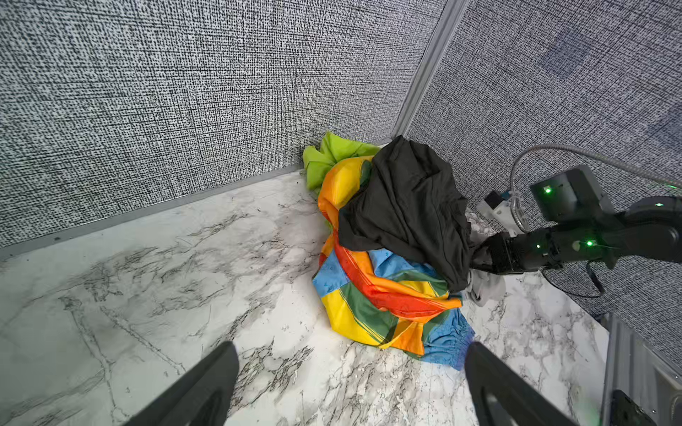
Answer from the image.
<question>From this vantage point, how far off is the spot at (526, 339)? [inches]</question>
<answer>About 18.1 in</answer>
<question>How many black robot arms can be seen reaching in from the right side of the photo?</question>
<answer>There is one black robot arm reaching in from the right.</answer>
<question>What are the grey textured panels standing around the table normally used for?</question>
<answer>They are normally used to divide up a space and screen off a work area.</answer>
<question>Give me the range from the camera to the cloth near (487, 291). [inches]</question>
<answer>About 19.4 in</answer>
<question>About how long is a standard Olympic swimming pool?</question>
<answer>A standard Olympic swimming pool is 50 metres long.</answer>
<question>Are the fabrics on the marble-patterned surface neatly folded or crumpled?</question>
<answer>Crumpled in a heap</answer>
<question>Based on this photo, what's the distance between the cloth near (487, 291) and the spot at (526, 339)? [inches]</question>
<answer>About 4.0 in</answer>
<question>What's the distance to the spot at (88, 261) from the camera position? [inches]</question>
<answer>About 12.9 in</answer>
